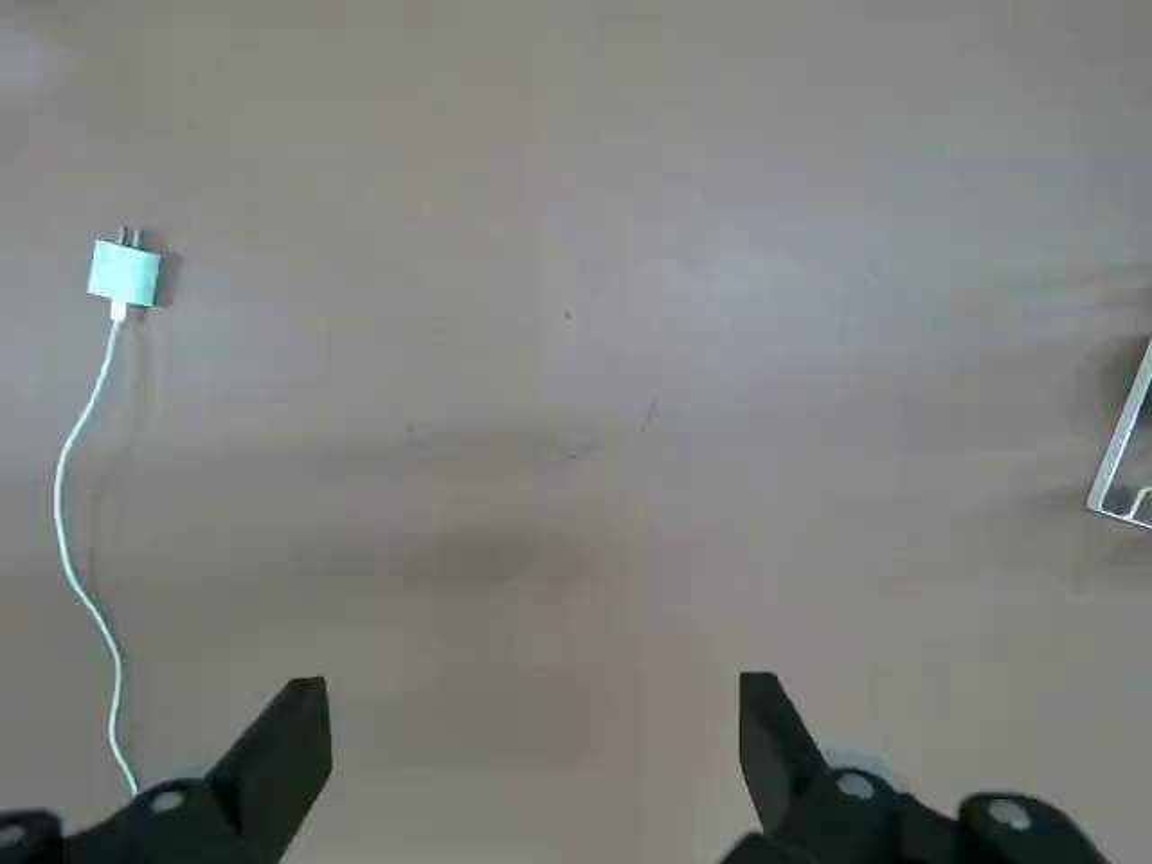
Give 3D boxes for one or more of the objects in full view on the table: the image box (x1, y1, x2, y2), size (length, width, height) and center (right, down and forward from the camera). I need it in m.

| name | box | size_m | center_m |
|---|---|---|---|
| white charger with cable | [52, 229, 162, 797] | [0.439, 0.076, 0.024] | [-0.371, 0.057, 0.574] |

